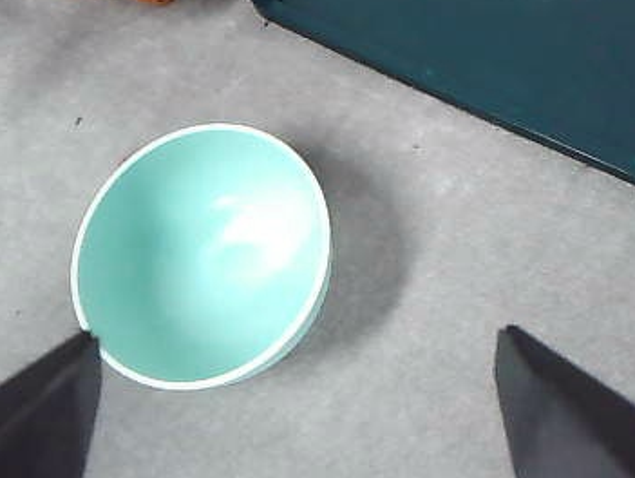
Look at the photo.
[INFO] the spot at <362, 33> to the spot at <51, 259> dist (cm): 20.7
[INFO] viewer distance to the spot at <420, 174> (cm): 39.8
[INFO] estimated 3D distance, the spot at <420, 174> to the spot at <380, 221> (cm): 3.0
